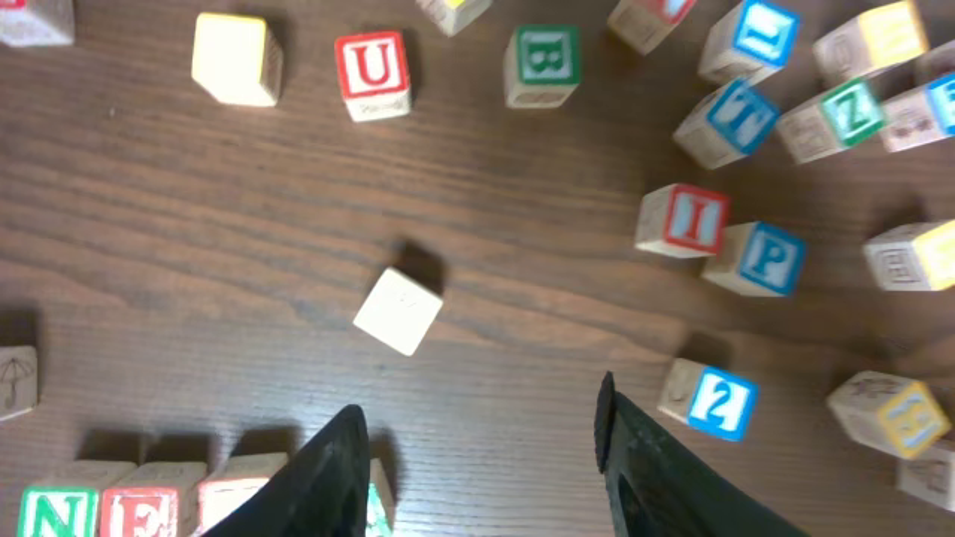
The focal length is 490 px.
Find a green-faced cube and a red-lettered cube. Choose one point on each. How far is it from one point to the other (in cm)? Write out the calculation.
Green-faced cube: pixel (840, 118), depth ~ 24.6 cm
Red-lettered cube: pixel (684, 211), depth ~ 23.4 cm
Gap in the image plane ~ 9.9 cm
Depth gap = 24.6 - 23.4 = 1.2 cm
Straight-line distance = sqrt(gap in the image plane**2 + depth gap**2) = sqrt(9.9**2 + 1.2**2) = 10.0 cm
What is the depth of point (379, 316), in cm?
21.7
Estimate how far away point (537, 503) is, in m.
0.252
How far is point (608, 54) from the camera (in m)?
0.265
